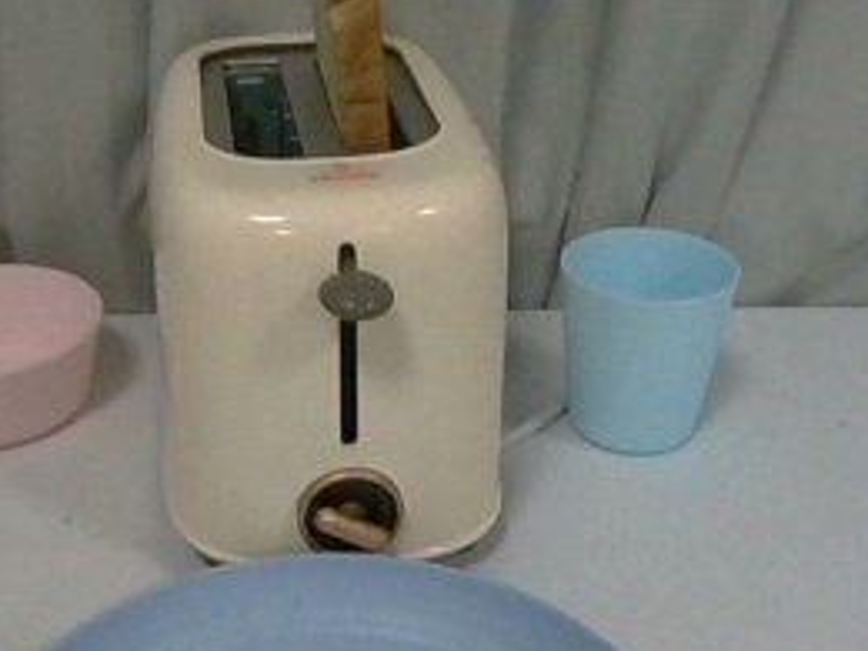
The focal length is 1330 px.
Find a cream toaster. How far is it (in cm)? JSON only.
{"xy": [325, 282], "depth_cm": 44.7}
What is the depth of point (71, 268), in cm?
70.5
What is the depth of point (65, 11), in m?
0.62
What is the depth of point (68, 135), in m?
0.66
